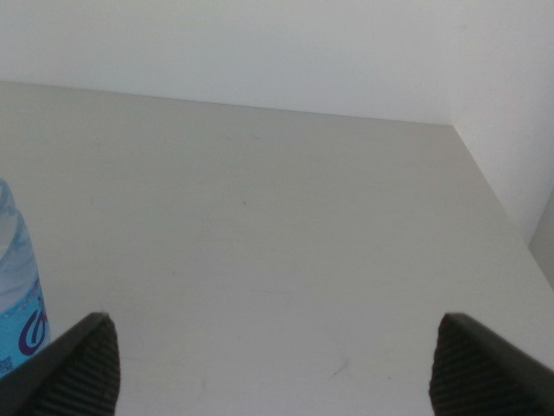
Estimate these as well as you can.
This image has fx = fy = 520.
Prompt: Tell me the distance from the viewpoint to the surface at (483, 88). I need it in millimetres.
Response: 616 millimetres

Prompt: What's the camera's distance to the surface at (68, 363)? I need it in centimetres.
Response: 9.0 centimetres

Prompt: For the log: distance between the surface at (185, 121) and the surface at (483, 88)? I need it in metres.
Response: 0.342 metres

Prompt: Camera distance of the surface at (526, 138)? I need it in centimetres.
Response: 65.1 centimetres

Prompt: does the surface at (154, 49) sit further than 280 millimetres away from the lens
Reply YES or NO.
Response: YES

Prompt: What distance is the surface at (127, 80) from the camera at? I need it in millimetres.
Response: 605 millimetres

